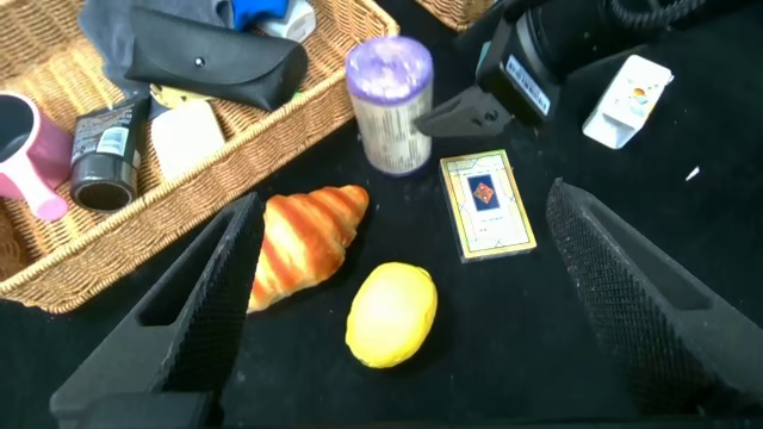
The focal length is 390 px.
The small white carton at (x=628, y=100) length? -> 89mm
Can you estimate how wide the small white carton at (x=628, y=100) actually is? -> 45mm
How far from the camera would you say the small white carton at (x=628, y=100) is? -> 350mm
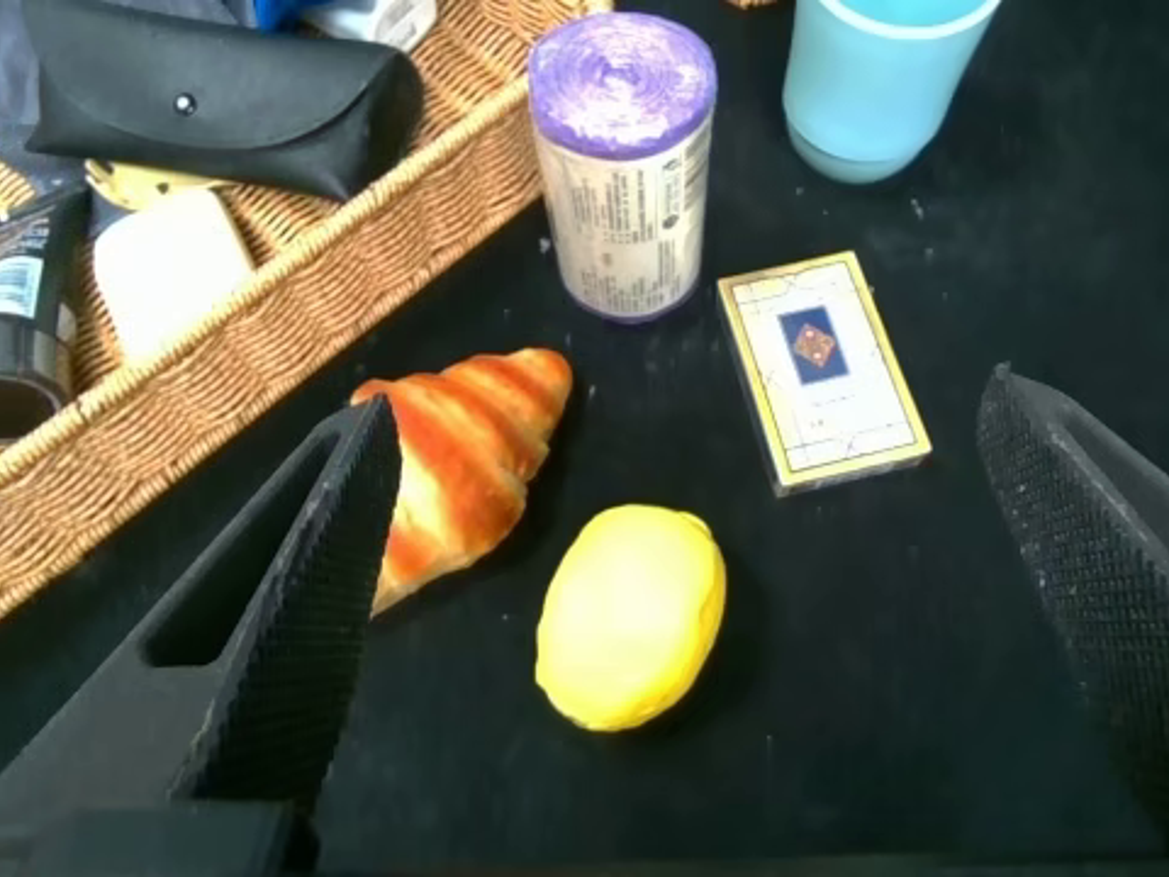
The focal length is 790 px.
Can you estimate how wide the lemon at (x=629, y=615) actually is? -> 57mm
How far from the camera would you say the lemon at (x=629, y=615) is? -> 254mm
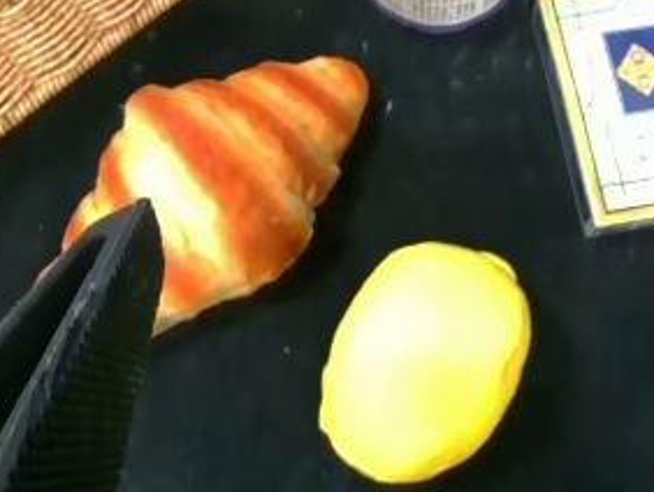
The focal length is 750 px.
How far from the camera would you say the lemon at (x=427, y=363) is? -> 219mm
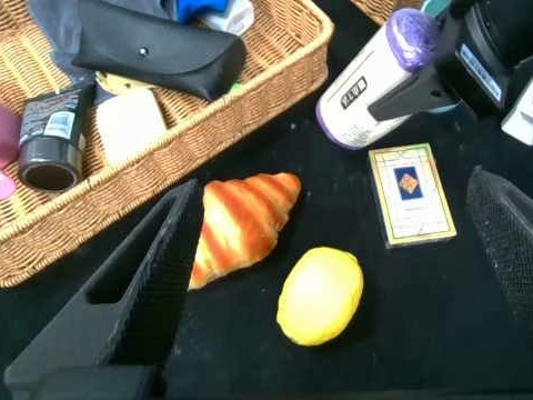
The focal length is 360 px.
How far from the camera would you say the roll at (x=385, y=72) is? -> 254mm
